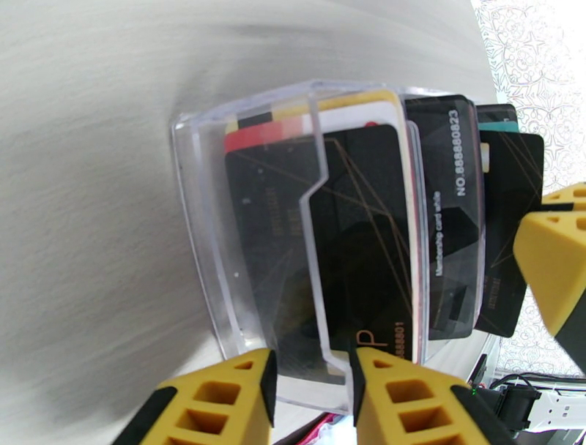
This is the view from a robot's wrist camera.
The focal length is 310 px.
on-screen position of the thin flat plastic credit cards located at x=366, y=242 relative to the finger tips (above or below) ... above
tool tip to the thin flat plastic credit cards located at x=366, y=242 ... 4.6 cm
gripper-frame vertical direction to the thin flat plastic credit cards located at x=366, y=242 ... up
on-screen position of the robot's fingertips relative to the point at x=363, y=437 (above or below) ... above
